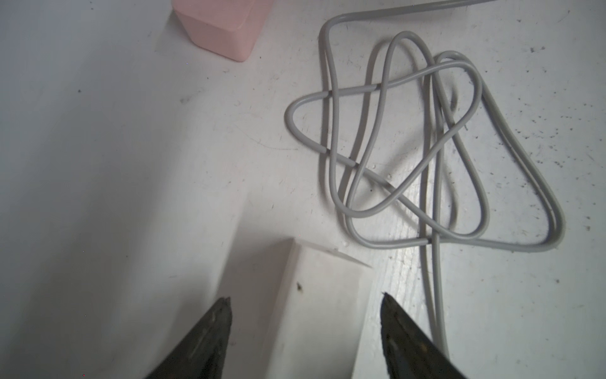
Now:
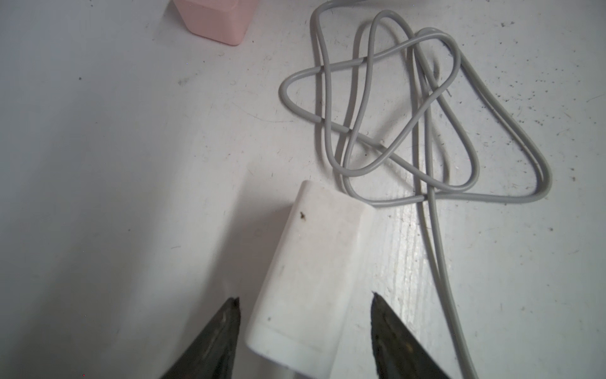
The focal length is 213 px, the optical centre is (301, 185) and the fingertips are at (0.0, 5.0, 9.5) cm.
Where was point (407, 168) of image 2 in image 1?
[414, 210]
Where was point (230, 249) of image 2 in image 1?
[226, 282]
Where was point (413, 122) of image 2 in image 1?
[424, 164]
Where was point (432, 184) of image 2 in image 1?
[437, 230]
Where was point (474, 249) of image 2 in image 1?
[474, 297]
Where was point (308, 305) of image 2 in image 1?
out of view
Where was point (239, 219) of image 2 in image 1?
[236, 252]
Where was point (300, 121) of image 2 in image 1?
[305, 150]
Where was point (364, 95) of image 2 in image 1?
[374, 126]
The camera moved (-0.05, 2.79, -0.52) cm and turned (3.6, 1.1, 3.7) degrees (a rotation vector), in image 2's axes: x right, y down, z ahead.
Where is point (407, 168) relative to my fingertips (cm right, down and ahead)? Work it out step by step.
Same point in image 1: (414, 210)
Lens distortion: small
Without the rotation = (414, 210) rotated by (-3.6, -1.1, -3.7) degrees = (412, 216)
Shift in y = 216 - 168 = 48 px
Pixels from centre = 216 - 185 = 31 px
Depth = (focal length × move down - pixels from centre × move ahead) / shift = (213 × 2.79 - 31 × (-0.52)) / 48 = (594.27 - (-16.12)) / 48 = 610.39 / 48 = 12.7 cm
Right of the camera = (x - centre x) × depth / focal length = (407 - 301) × 12.7 / 213 = 6.3 cm
Down from the camera = (y - centre y) × depth / focal length = (168 - 185) × 12.7 / 213 = -1.0 cm
From the fingertips = (right, down, depth) - fingertips = (6.3, -1.0, 12.7) - (0.0, 5.0, 9.5) = (6.3, -6.0, 3.2) cm
Is that point where the fingertips would close? no
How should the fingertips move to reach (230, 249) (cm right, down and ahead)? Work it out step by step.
Same point in image 1: (226, 282)
Lens distortion: small
Without the rotation = (226, 282) rotated by (-3.6, -1.1, -3.7) degrees = (226, 304)
Shift in y = 304 - 249 = 55 px
Pixels from centre = 304 - 185 = 119 px
Depth = (focal length × move down - pixels from centre × move ahead) / shift = (213 × 2.79 - 119 × (-0.52)) / 55 = (594.27 - (-61.88)) / 55 = 656.15 / 55 = 11.9 cm
Right of the camera ≈ -4.0 cm
Down from the camera ≈ 3.4 cm
From the fingertips = (right, down, depth) - fingertips = (-4.0, 3.4, 11.9) - (0.0, 5.0, 9.5) = (-4.0, -1.6, 2.4) cm
Is that point where the fingertips would close? no
